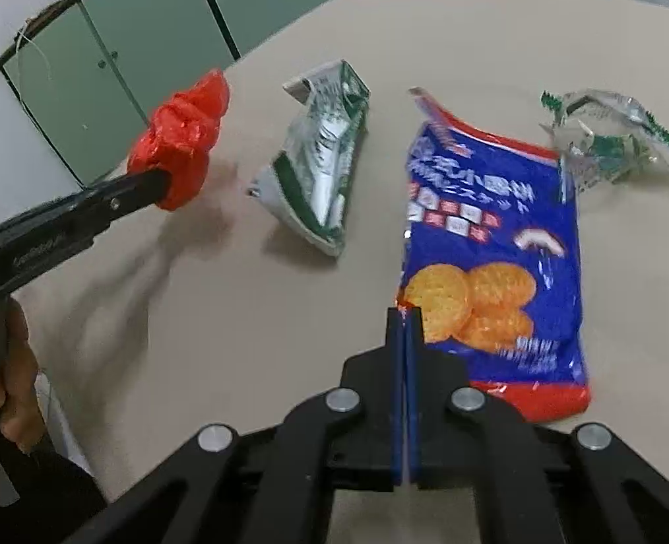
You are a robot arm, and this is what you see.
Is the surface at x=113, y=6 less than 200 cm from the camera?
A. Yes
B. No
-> A. Yes
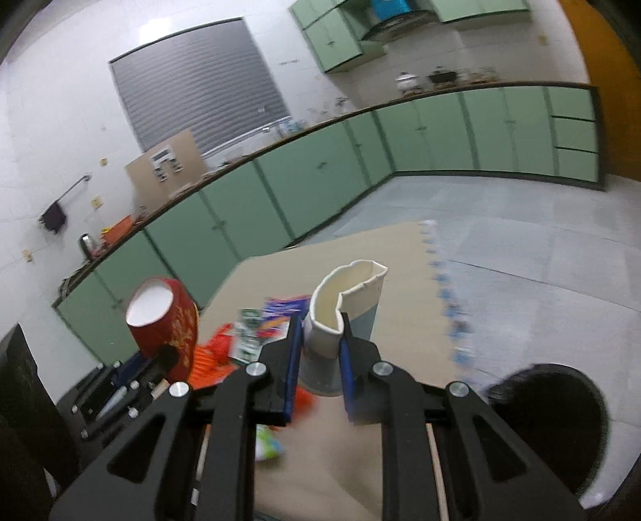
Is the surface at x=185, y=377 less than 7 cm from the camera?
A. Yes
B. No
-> B. No
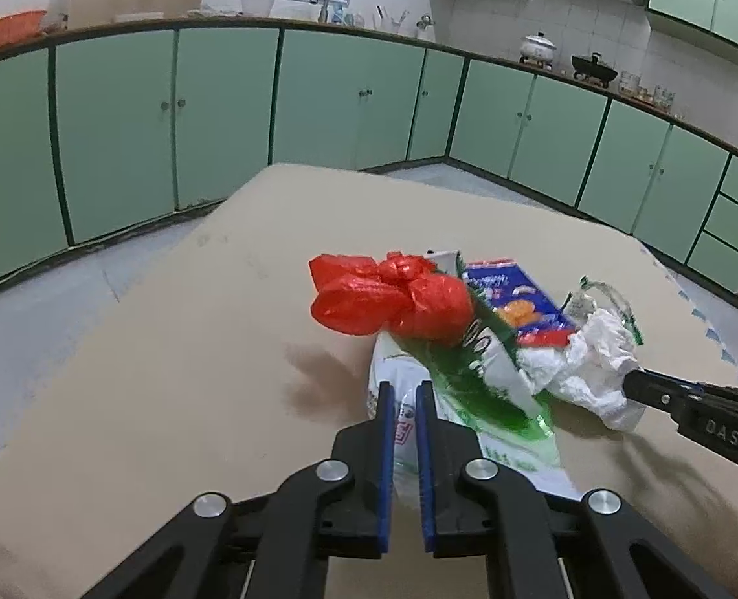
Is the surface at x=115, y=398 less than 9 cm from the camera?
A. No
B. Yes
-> A. No
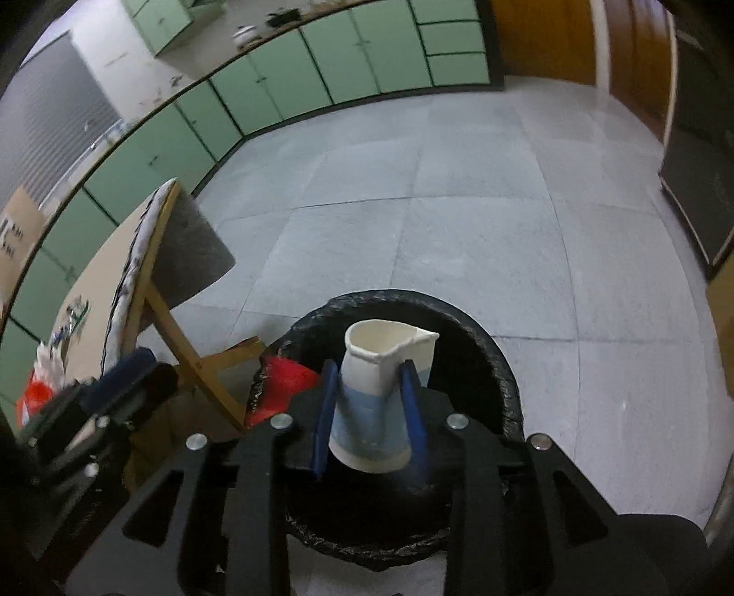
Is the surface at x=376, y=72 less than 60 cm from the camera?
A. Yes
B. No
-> B. No
